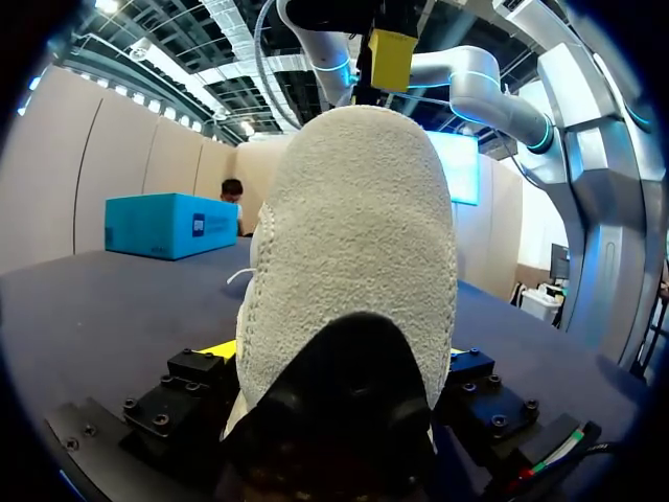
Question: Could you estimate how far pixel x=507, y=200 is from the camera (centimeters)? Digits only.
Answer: 211

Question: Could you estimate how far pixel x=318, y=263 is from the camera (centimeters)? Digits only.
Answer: 5

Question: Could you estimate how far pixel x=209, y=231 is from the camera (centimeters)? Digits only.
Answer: 53

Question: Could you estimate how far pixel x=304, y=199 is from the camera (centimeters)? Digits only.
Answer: 6

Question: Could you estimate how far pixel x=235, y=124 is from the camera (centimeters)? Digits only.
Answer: 466

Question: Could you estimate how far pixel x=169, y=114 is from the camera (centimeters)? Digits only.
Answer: 324

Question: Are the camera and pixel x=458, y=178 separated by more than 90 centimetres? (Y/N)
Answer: Y.

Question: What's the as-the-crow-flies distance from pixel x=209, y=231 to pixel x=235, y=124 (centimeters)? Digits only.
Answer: 577

